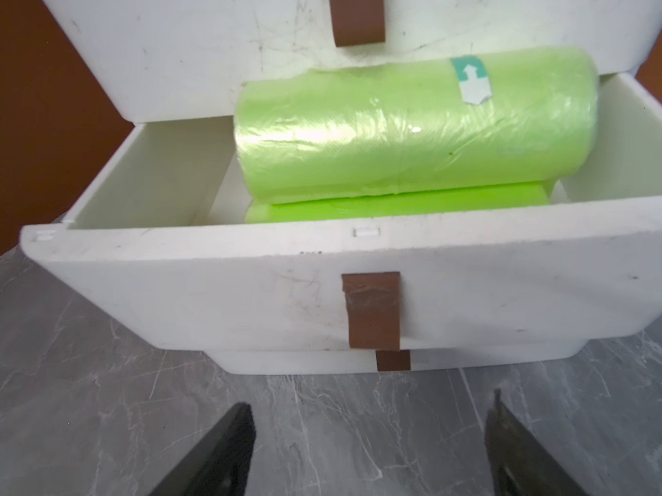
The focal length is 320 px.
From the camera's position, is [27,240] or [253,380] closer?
[27,240]

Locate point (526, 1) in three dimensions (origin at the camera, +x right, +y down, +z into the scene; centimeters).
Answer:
(7.9, -9.3, 11.9)

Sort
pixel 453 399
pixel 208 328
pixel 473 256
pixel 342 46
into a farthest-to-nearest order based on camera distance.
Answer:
pixel 453 399
pixel 208 328
pixel 342 46
pixel 473 256

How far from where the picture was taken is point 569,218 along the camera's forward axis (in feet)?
0.319

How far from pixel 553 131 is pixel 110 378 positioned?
32.2cm

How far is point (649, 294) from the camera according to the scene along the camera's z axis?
11.5cm

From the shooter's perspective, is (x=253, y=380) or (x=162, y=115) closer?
(x=162, y=115)

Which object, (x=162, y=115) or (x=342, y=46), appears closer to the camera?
(x=342, y=46)

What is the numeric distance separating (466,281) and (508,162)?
45mm

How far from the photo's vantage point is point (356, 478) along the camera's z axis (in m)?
0.194

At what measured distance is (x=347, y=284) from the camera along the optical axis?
0.386 feet

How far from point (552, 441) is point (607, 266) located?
13.2 cm

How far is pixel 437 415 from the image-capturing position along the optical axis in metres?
0.204

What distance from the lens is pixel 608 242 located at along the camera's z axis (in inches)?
3.72

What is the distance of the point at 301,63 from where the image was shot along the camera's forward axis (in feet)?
0.477

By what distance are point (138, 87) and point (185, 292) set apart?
0.321 feet

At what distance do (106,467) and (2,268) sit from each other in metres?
0.266

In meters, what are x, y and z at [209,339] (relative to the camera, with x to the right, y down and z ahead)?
(-0.059, 0.041, 0.169)

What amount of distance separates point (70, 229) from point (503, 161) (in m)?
0.168

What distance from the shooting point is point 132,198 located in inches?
6.53

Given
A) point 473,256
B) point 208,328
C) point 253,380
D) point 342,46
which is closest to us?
point 473,256

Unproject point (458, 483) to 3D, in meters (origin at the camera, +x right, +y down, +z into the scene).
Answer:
(0.073, 0.124, 0.181)

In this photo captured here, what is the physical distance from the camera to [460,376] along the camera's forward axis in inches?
8.45
